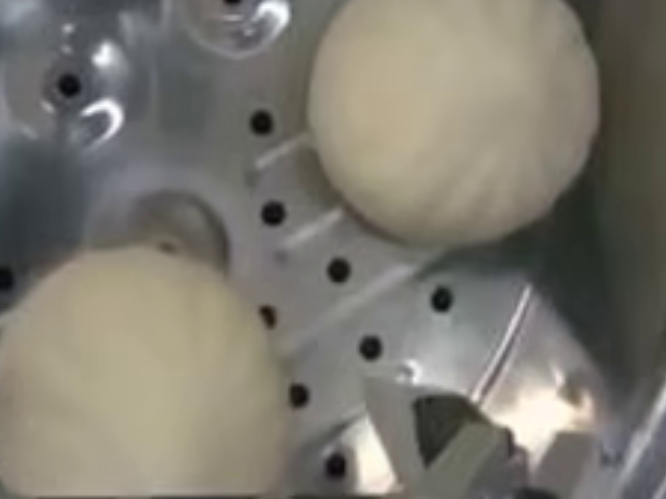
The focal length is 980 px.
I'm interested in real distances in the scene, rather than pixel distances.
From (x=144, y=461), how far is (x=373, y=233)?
8.8 cm

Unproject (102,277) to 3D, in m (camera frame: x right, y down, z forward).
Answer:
(-0.058, 0.007, 0.241)

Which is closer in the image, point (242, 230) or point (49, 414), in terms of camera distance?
point (49, 414)

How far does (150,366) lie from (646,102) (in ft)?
0.441

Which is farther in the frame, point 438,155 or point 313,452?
point 313,452

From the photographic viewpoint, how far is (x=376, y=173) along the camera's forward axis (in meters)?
0.257

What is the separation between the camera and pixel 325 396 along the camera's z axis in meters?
0.274

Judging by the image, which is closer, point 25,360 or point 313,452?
point 25,360

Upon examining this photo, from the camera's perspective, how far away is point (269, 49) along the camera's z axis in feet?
0.863

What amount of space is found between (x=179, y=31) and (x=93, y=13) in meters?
0.023

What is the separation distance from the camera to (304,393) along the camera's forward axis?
0.901 feet

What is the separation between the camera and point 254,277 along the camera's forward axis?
26.4 centimetres

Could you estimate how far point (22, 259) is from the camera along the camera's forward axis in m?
0.245

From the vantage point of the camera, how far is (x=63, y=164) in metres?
0.247

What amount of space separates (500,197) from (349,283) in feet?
0.154

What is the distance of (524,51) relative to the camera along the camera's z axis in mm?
240

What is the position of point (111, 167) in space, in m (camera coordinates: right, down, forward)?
(-0.058, -0.021, 0.251)

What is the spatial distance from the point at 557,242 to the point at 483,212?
2.8cm

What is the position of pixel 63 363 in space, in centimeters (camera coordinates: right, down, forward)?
(-6.5, 2.8, 23.3)

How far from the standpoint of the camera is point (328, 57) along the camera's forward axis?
0.846ft

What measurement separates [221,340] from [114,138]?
0.060 m
